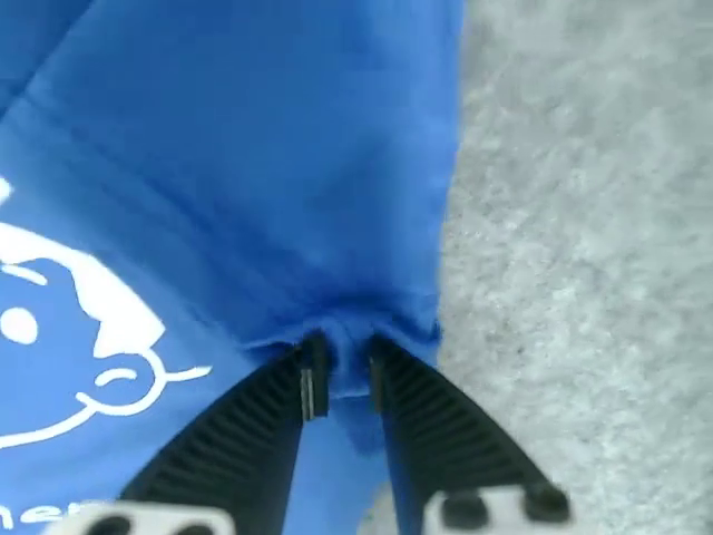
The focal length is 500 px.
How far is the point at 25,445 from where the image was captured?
0.480ft

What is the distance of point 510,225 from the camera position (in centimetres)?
13.6

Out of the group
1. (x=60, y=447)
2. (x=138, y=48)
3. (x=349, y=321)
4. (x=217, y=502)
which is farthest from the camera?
(x=60, y=447)

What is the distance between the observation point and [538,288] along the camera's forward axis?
14.5cm

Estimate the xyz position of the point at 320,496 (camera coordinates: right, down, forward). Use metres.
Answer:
(-0.010, 0.067, 0.149)

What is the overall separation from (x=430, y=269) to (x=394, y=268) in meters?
0.010

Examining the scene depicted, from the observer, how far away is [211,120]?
0.355 feet

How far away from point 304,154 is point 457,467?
71mm

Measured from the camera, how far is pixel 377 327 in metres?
0.127

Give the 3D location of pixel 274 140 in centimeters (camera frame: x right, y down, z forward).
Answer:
(-1.8, -2.8, 11.0)

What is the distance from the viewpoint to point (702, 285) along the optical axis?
0.483 ft

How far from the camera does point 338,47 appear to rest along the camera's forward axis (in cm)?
10.1

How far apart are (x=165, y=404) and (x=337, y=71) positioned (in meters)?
0.101

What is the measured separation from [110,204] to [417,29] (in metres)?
0.077

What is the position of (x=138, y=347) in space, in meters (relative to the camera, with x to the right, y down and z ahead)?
(-0.058, 0.021, 0.134)

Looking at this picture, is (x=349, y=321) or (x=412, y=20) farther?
(x=349, y=321)

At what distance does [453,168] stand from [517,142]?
1.7 centimetres

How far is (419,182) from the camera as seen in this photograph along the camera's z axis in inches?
4.51

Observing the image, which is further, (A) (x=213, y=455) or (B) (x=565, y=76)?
(B) (x=565, y=76)

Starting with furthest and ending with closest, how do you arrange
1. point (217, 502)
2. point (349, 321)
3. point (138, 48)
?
point (349, 321) → point (138, 48) → point (217, 502)

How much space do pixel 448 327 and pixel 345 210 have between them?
0.054 metres

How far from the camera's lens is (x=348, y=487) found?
148mm
